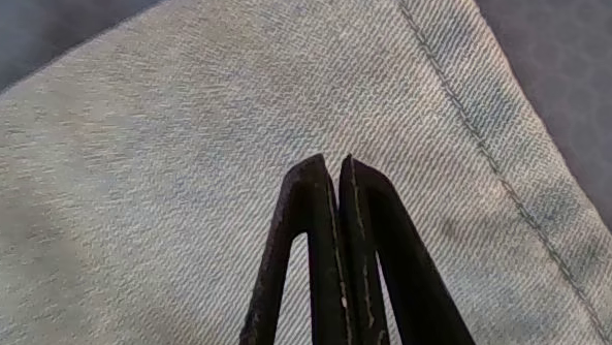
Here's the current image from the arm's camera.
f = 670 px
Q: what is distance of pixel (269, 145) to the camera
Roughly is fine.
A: About 7 in.
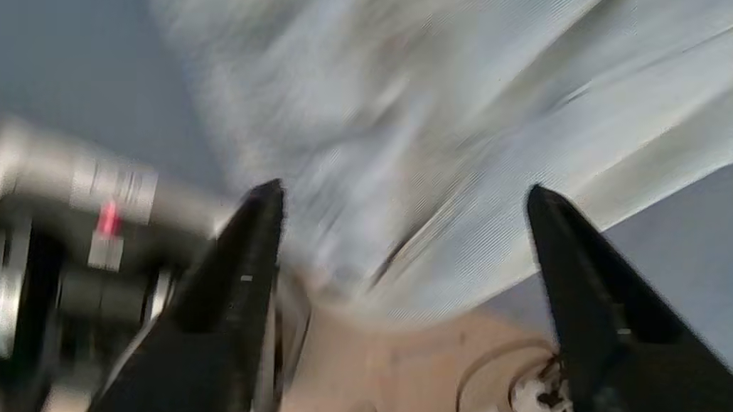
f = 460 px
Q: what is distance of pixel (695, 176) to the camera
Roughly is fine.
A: About 12 in.
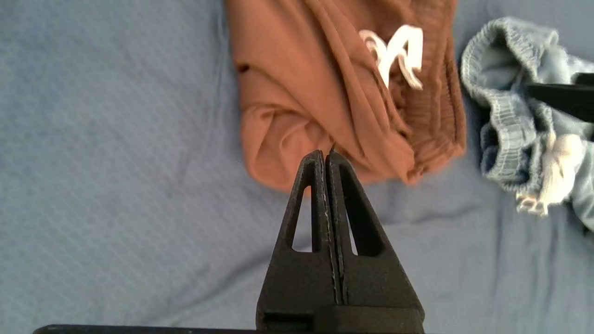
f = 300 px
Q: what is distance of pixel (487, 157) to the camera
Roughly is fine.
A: About 15 in.
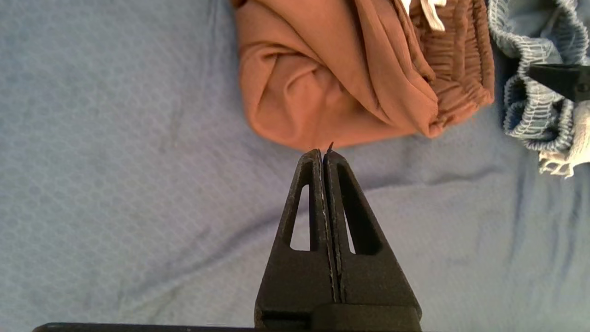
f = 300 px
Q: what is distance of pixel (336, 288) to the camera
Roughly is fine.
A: About 3 in.
